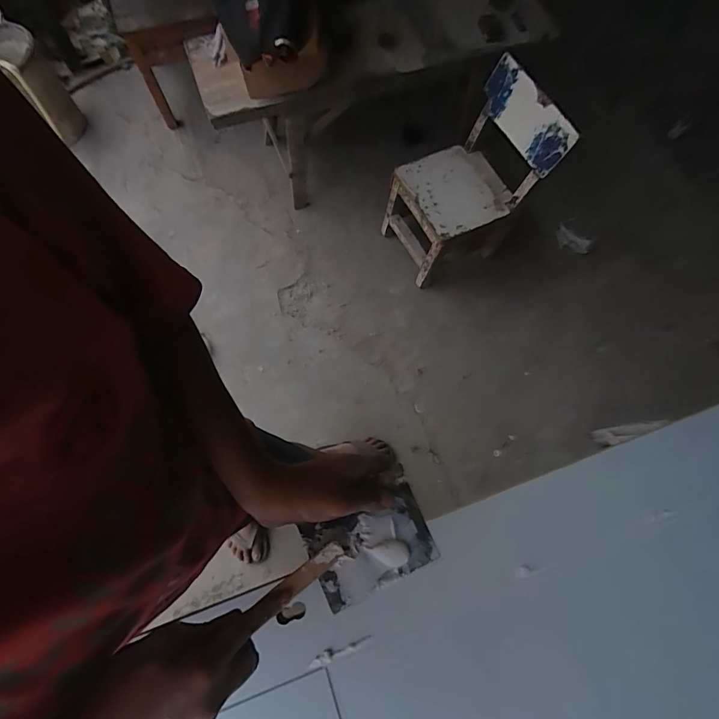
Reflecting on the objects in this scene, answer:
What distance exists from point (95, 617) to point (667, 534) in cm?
68.1

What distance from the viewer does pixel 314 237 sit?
5.524 ft

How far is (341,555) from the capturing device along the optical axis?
0.40 metres

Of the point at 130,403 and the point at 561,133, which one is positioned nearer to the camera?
the point at 130,403

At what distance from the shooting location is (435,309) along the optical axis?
154.7cm

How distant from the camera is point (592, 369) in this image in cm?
145.3

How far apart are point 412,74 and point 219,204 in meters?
0.92

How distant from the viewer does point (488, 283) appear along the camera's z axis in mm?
1528

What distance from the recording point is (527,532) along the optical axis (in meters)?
0.64

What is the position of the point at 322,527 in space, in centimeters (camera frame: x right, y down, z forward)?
(-3.6, 16.6, 40.5)

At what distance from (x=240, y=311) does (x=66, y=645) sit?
1395 mm

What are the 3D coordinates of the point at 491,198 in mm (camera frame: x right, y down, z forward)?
(436, -531, 1359)

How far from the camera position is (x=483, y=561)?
25.50 inches

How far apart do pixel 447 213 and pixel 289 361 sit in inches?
29.36

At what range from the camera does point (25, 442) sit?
19.9cm

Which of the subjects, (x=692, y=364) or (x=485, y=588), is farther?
(x=692, y=364)

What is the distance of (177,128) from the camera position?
1826 mm

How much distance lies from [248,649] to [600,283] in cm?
164.1

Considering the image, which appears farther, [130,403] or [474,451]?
[474,451]

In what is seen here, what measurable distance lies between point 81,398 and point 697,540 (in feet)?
2.41

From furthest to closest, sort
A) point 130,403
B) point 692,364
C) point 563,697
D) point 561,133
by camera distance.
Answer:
point 692,364 > point 561,133 > point 563,697 > point 130,403

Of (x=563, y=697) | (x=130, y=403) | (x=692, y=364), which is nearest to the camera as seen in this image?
(x=130, y=403)

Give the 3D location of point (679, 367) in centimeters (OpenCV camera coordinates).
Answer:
(109.3, 2.8, 140.8)
